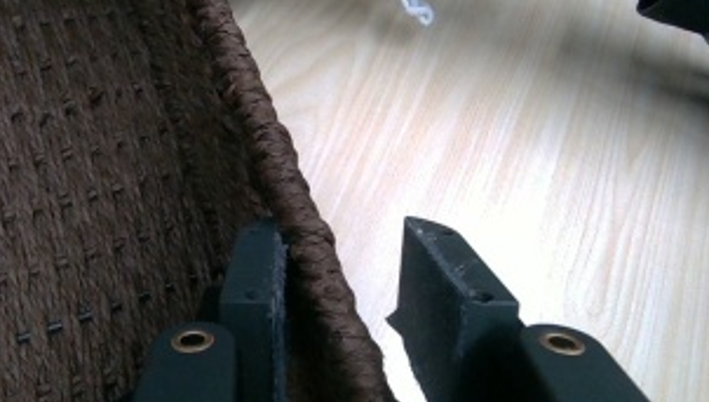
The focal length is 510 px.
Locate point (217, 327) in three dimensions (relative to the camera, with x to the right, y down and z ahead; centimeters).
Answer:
(-2.0, 1.8, 7.2)

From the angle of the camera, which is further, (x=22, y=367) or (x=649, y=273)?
(x=649, y=273)

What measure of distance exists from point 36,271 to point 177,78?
3.69 inches

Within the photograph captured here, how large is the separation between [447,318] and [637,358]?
0.200 metres

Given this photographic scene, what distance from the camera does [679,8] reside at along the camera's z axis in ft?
0.948

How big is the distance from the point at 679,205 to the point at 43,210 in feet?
1.028

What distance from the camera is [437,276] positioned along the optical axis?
0.087m

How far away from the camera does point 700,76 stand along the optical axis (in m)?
0.351

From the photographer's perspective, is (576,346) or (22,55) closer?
(576,346)

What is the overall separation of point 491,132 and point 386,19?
0.094m

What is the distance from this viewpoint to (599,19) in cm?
35.9

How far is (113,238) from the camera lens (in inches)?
7.65

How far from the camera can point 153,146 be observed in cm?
21.7

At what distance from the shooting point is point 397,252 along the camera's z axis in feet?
0.774

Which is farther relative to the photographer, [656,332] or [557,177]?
[557,177]

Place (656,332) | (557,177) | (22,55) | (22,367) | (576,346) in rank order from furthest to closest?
1. (557,177)
2. (656,332)
3. (22,55)
4. (22,367)
5. (576,346)

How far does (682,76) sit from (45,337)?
1.257 feet

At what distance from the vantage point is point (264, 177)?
0.117 m

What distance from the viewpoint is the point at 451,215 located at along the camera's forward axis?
10.07 inches

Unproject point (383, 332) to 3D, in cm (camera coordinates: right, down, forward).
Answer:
(1.2, 5.6, 21.7)

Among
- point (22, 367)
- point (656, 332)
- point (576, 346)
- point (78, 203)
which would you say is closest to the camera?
point (576, 346)

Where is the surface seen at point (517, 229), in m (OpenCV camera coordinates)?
(0.079, 0.014, 0.260)

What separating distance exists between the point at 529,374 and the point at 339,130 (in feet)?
0.683
